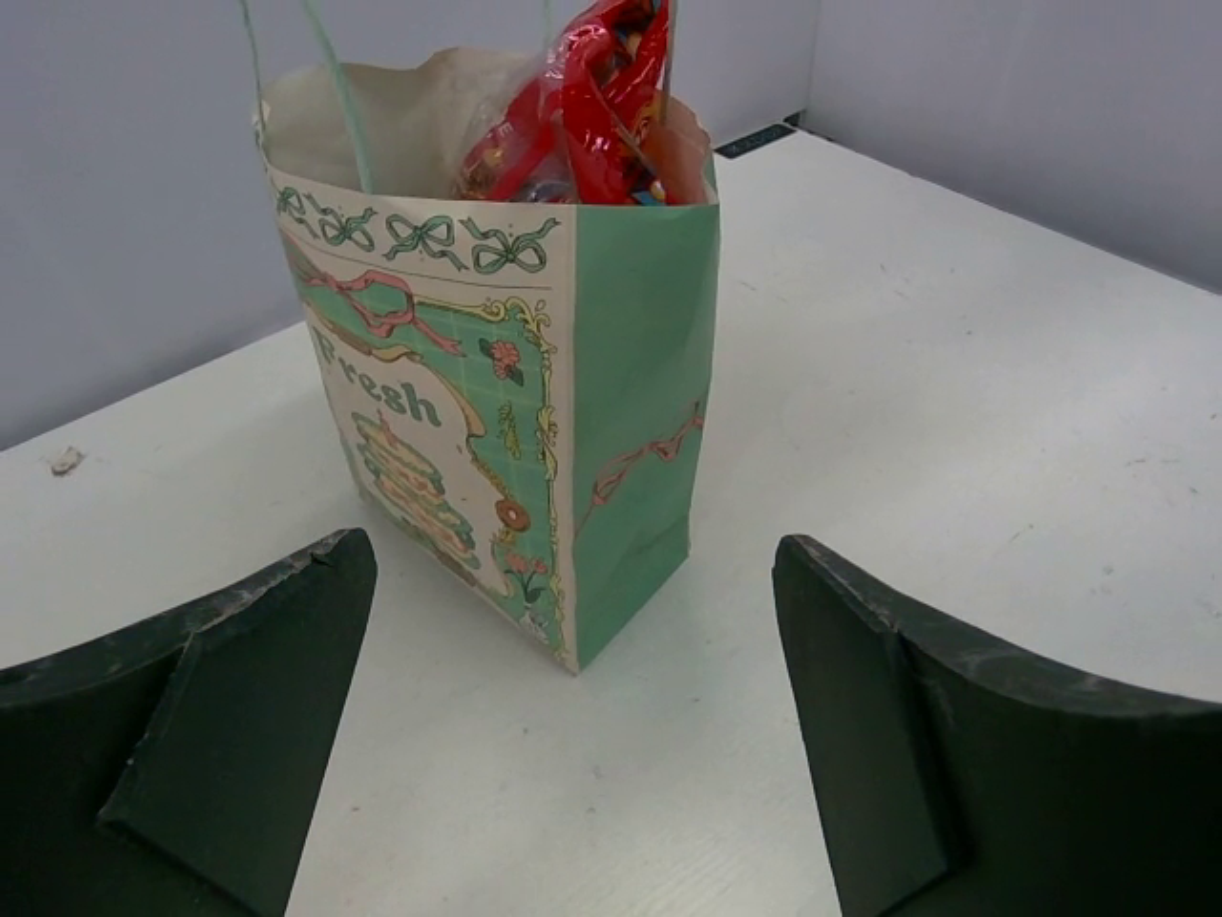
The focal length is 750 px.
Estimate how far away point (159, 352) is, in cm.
64.0
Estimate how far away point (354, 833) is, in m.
0.38
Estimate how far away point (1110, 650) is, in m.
0.41
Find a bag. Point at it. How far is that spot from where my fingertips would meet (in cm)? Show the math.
Where the fingertips would meet: at (569, 550), depth ≈ 14.9 cm
Bag: at (516, 352), depth ≈ 28.3 cm
Forward = object depth - fingertip depth = 28.3 - 14.9 = 13.4 cm
Right of the fingertips ≈ -2.5 cm
Down from the fingertips ≈ -5.9 cm
Total distance = sqrt(forward^2 + right^2 + down^2) = sqrt(13.4^2 + (-2.5)^2 + (-5.9)^2) = 14.9 cm
